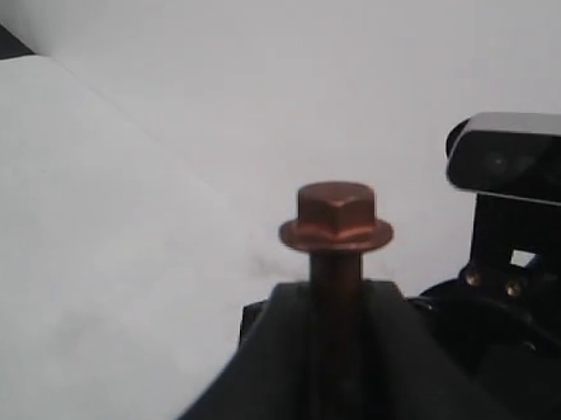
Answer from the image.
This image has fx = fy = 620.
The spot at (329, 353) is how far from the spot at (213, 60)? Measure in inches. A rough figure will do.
around 24 inches
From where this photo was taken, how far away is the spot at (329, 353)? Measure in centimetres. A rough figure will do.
around 11 centimetres
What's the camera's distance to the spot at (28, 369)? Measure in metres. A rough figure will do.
around 0.43 metres
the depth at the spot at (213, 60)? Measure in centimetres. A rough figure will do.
around 68 centimetres
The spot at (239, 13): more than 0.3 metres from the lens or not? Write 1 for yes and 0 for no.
1
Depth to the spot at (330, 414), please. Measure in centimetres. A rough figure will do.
around 11 centimetres
